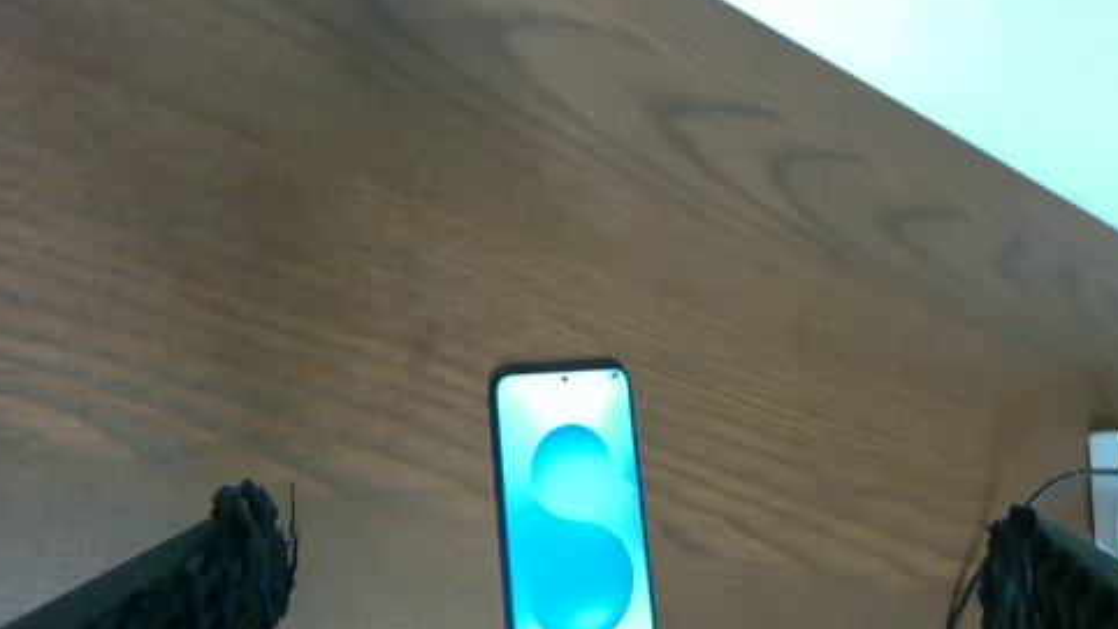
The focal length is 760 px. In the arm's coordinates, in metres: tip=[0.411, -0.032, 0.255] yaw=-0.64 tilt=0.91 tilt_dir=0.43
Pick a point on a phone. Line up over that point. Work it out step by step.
Phone: at (574, 532)
Going straight down, the gripper lands at: (295, 528)
Offset right in the picture ≈ 0.124 m
Offset up in the picture ≈ 0.000 m
Picture right, in the arm's axes = (cos(yaw), sin(yaw)) = (cos(-0.64), sin(-0.64)) = (0.802, -0.597)
Picture up, in the arm's axes = (-sin(yaw), cos(yaw)) = (0.597, 0.802)
Move = offset right × picture right + offset up × picture up = 0.124 × (0.802, -0.597) + 0.000 × (0.597, 0.802) = (0.099, -0.074) m
Target = tip + move = (0.411, -0.032) + (0.099, -0.074) = (0.510, -0.106) m
Length of the move = √(0.099² + (-0.074)²) = 0.124 m
Lined up before the move (within 0.02 m)? 0.124 ≥ 0.02, so no
